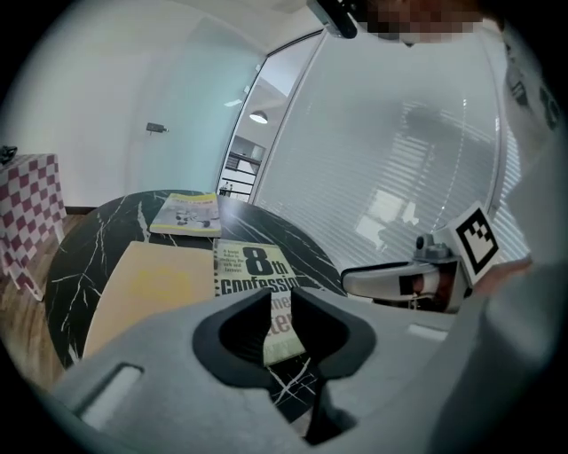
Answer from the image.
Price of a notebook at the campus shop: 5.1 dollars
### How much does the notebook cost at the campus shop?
5.1 dollars

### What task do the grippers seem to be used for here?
Handling or arranging books

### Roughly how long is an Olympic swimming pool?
An Olympic swimming pool is 50 metres long.

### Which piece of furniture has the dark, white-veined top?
Table

### Tell me how far into the scene the paperback at (x=254, y=265) sits, measured from the camera. Measure in centimetres.
27

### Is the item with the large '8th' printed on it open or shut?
Shut

